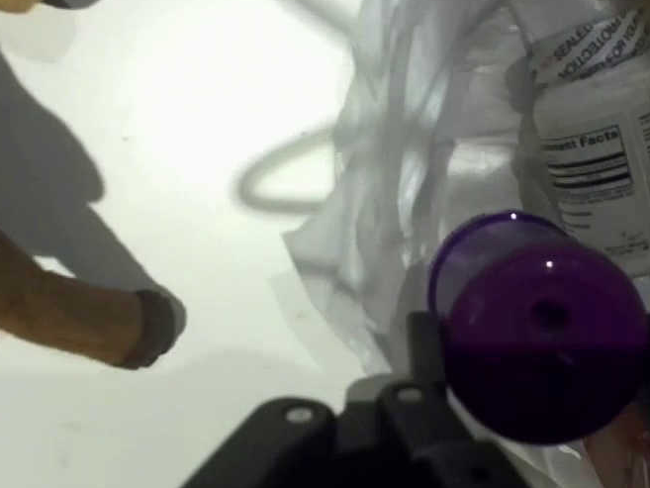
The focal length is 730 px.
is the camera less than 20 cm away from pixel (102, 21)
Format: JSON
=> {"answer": false}
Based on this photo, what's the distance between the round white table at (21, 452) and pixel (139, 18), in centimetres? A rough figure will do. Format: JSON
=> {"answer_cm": 19}
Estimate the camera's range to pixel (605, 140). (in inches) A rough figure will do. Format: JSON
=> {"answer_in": 9}
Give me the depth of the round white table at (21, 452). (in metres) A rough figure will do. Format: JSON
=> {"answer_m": 0.33}
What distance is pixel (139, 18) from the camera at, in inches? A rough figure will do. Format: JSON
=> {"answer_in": 11}
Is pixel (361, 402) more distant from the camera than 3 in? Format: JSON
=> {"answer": true}
